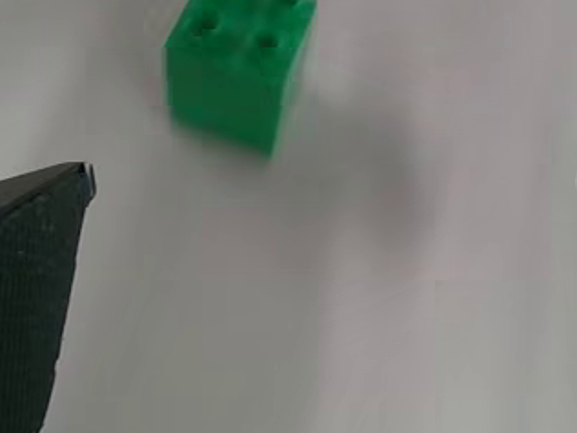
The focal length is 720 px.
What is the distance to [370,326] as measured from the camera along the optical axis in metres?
0.18

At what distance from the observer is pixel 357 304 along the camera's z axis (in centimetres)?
17.9

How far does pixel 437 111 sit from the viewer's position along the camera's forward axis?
0.21m

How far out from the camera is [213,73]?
170 mm

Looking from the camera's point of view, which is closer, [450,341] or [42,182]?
[42,182]

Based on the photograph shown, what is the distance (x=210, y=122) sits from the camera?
189mm

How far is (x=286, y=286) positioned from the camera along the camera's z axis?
0.18 metres

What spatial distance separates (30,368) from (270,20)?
0.11 m

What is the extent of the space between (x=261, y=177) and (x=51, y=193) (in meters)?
0.11

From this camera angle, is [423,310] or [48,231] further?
[423,310]

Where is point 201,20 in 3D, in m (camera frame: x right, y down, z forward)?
(-0.021, -0.048, 0.171)

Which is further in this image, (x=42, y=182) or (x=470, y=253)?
(x=470, y=253)

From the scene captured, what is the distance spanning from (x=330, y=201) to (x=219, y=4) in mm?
59

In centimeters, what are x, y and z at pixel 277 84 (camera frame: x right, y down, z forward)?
(-0.3, -3.1, 16.5)

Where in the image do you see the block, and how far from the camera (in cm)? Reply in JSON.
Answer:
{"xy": [241, 57], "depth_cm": 16.7}

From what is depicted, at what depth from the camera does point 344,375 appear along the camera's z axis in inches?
6.71

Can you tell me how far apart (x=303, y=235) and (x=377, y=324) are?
2.9 centimetres

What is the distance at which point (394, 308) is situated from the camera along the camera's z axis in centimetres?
17.9
